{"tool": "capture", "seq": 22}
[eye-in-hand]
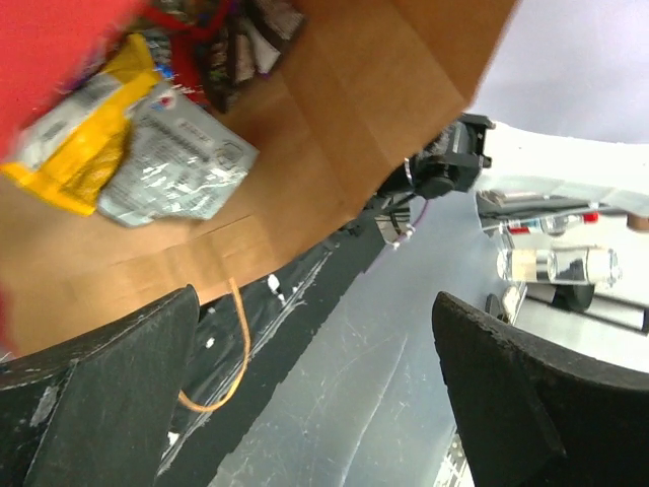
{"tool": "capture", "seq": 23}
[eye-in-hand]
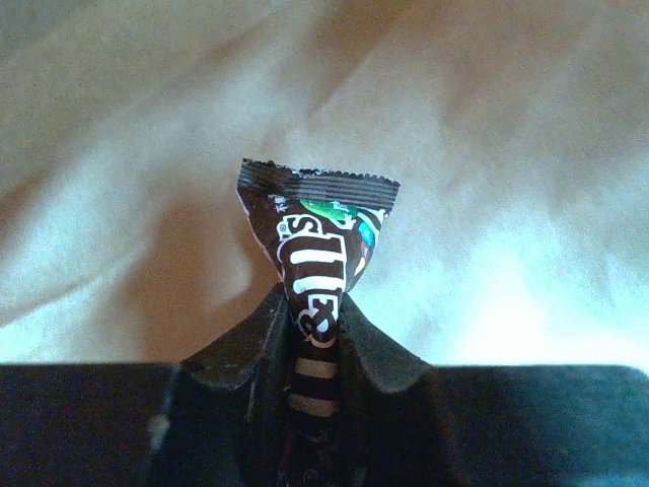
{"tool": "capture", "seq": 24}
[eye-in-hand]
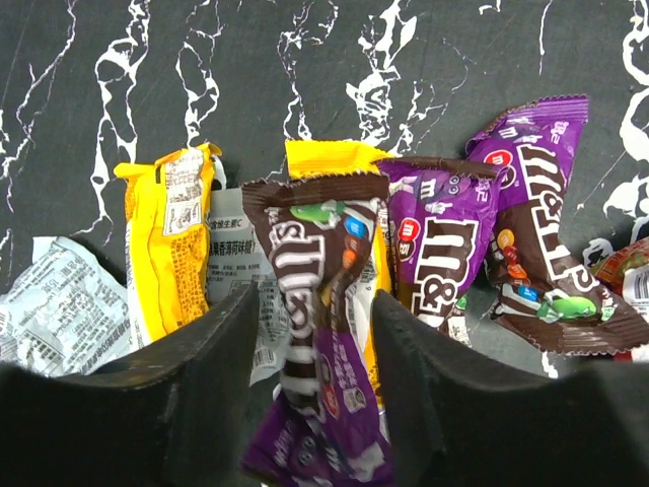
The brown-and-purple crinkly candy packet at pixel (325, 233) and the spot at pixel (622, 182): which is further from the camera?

The spot at pixel (622, 182).

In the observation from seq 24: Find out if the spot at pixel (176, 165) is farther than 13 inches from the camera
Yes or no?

No.

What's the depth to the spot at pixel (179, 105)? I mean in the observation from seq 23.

7 inches.

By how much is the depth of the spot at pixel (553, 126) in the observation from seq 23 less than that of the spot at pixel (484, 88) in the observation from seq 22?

19 inches.

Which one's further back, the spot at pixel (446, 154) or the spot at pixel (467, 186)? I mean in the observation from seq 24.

The spot at pixel (446, 154).

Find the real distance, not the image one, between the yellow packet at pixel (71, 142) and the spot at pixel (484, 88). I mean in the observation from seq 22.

26 inches.

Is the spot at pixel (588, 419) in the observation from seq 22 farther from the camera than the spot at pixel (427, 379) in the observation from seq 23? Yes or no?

Yes.

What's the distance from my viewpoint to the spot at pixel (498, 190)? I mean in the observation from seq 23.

7 inches.

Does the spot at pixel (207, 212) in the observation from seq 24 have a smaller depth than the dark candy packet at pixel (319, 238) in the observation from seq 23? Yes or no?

No.

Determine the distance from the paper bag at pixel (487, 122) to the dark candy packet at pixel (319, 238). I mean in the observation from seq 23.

5 inches.

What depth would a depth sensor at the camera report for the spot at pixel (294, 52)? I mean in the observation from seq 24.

8 inches.

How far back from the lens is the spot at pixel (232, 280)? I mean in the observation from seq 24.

7 inches.

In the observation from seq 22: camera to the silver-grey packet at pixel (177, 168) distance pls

11 inches.

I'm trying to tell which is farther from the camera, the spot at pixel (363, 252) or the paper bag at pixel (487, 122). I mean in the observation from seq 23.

The paper bag at pixel (487, 122).

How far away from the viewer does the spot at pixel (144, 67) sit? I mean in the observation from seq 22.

11 inches.

